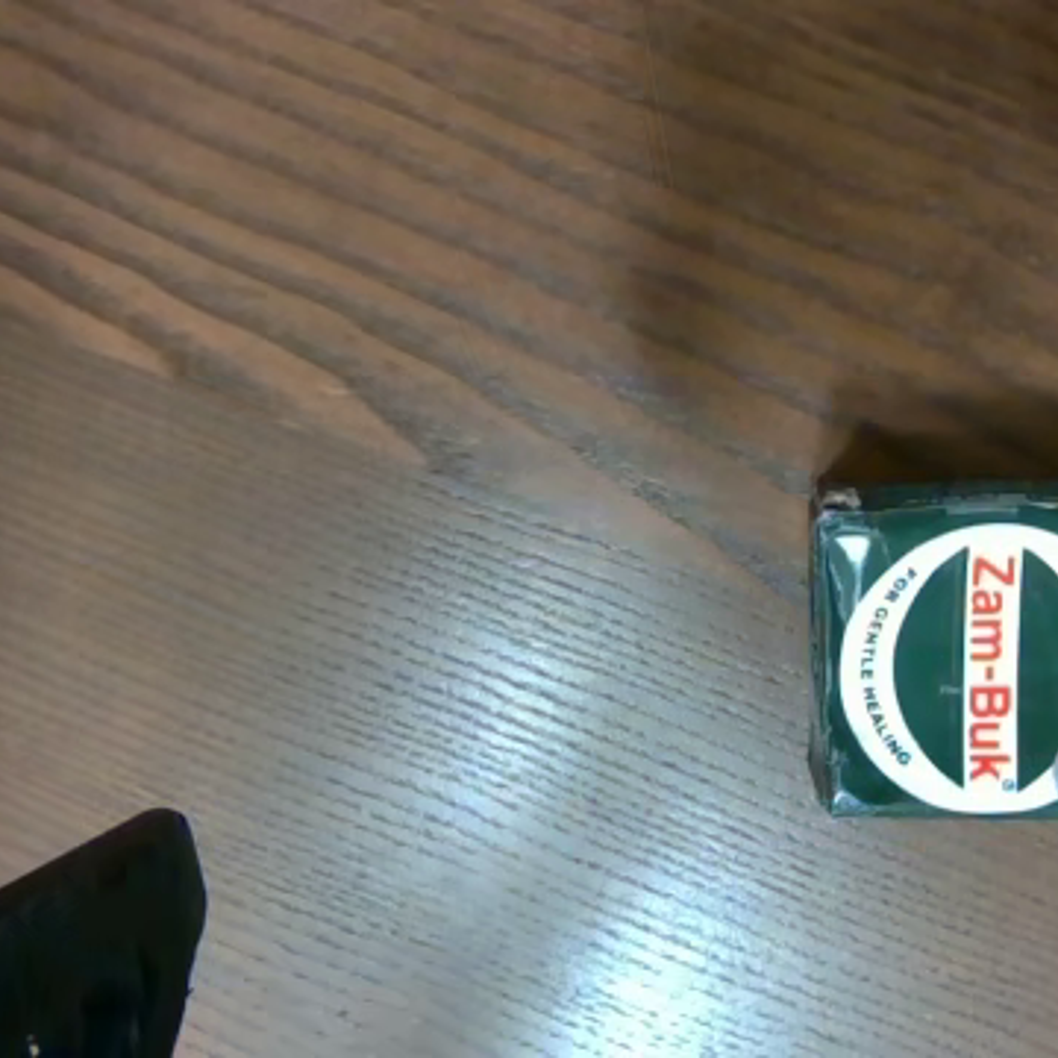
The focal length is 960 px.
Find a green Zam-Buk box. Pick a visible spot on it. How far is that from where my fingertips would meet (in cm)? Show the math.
Where the fingertips would meet: at (642, 869), depth ~ 9.5 cm
Green Zam-Buk box: at (985, 583), depth ~ 17.2 cm
Forward = object depth - fingertip depth = 17.2 - 9.5 = 7.7 cm
Right of the fingertips ~ 6.1 cm
Down from the fingertips ~ -2.4 cm
Total distance = sqrt(forward**2 + right**2 + down**2) = sqrt(7.7**2 + 6.1**2 + (-2.4)**2) = 10.1 cm
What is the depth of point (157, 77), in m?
0.197
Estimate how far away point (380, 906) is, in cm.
22.8
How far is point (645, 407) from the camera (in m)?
0.199
